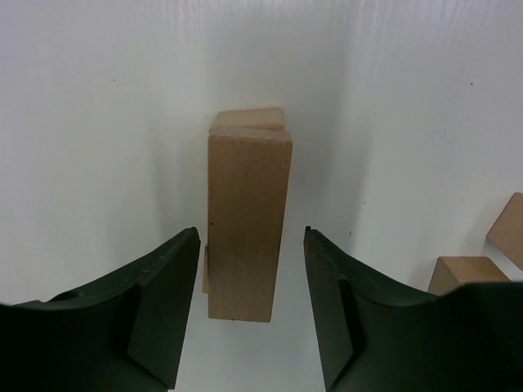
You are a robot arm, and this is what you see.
the long tan block measured width (cm) = 2.9
approx. length of the long tan block (cm) = 9.6
the long tan block distance from viewpoint (cm) = 12.3
